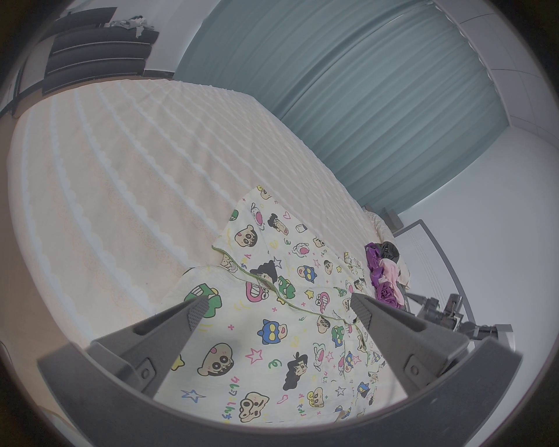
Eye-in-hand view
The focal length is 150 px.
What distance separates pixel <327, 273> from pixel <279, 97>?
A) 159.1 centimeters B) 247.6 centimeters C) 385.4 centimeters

A)

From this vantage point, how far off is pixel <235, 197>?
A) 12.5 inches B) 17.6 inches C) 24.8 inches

A)

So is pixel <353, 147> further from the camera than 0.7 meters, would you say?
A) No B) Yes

B)

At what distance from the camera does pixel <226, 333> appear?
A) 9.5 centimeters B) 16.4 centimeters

B)

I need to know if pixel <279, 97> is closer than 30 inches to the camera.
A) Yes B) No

B)

